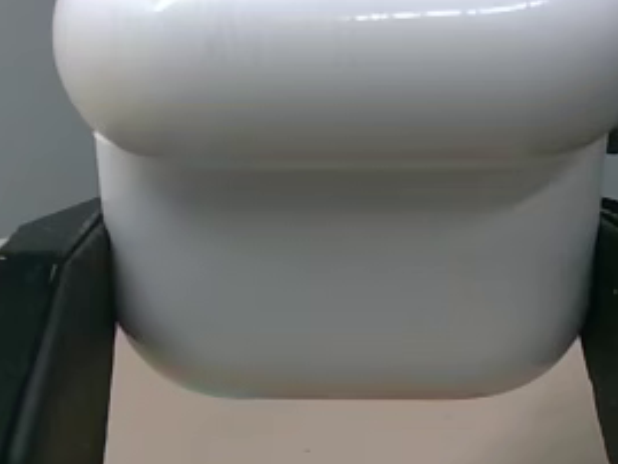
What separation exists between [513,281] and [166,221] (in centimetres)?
3.3

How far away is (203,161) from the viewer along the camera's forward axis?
0.254 feet

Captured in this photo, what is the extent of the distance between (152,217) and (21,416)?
0.088 feet

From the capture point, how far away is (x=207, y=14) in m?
0.068

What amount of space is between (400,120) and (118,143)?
0.024 m

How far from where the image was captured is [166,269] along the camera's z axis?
88mm

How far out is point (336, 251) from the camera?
0.087m

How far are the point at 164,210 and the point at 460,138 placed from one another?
0.029m

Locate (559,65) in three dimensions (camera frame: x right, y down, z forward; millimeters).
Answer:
(19, -13, 69)

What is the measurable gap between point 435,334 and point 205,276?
0.075 feet

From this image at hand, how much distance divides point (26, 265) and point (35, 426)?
1.8cm

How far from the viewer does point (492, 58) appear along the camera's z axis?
0.069 meters

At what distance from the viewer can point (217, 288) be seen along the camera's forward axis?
0.292ft

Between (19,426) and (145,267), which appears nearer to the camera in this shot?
(19,426)

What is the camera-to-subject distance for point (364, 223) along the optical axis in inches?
3.35

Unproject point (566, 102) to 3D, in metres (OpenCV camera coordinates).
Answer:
(0.020, -0.010, 0.071)

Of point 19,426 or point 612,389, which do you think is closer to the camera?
point 19,426

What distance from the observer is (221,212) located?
86mm

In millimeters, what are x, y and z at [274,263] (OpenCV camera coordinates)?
(-3, 3, 88)

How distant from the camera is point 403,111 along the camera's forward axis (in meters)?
0.071
